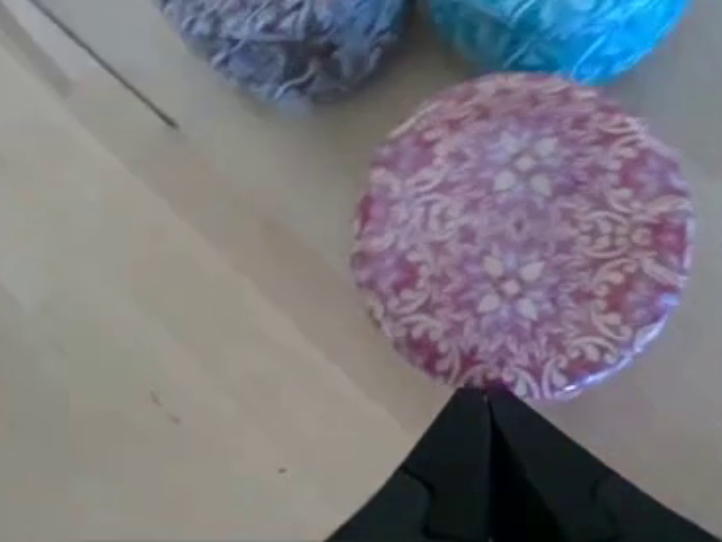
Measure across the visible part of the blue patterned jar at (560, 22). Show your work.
Actual size ≈ 5.1 cm
Endpoints: (435, 22), (676, 22)
Size in pixels = 676 − 435 = 241 px
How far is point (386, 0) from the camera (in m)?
0.14
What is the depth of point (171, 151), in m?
0.34
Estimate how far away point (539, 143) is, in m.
0.11
